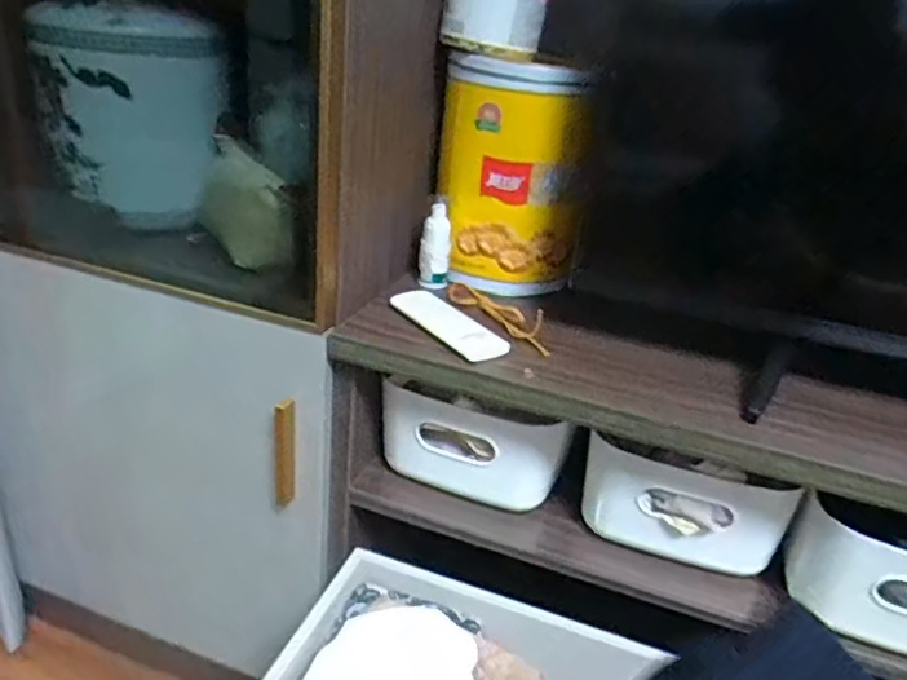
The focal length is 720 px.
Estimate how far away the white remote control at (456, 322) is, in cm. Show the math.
Edges: (398, 293), (499, 358)
Physical span across the view ≈ 11.4 cm
Span in pixels = √((499 - 398)² + (358 - 293)²) = 120 px
Distance from the camera = focal length · physical span / span in pixels = 720 · 11.4 / 120 = 68.4 cm
